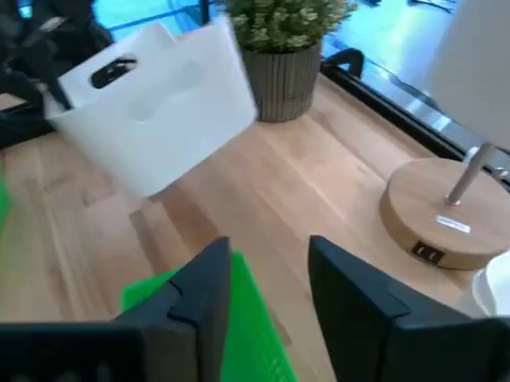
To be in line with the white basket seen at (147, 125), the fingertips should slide 74 mm left.
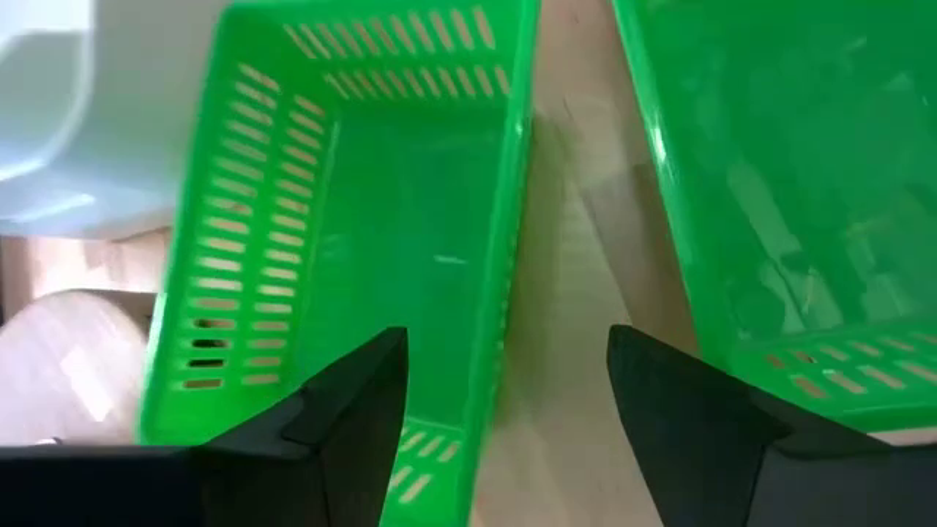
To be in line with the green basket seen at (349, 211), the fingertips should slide 63 mm left.
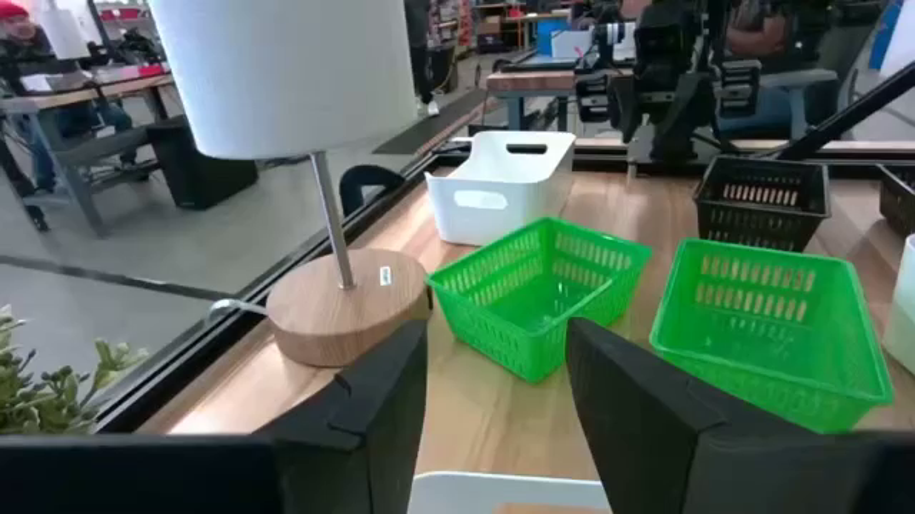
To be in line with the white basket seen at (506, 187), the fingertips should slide 34 mm right.
